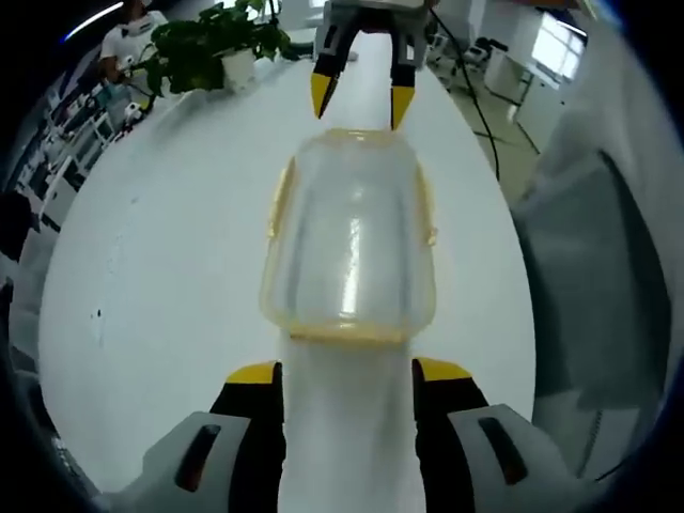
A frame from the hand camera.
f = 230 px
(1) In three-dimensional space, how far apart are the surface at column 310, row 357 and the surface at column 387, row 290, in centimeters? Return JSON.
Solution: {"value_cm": 9.2}
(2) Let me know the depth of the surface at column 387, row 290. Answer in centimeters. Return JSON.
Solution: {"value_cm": 20.4}
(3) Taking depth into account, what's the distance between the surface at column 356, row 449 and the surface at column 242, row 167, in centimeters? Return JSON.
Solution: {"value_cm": 35.7}
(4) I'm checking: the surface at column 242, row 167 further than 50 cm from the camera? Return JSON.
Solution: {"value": false}
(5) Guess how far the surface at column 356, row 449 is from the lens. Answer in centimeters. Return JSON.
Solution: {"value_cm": 14.4}
